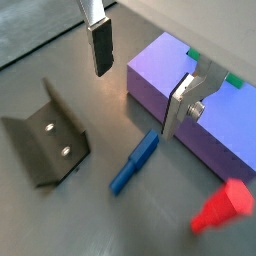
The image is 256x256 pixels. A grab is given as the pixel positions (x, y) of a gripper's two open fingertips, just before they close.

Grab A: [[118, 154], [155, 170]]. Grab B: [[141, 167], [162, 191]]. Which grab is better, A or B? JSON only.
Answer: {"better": "A", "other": "finger_hits_object"}

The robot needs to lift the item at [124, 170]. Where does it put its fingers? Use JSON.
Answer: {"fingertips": [[125, 153], [144, 175]]}

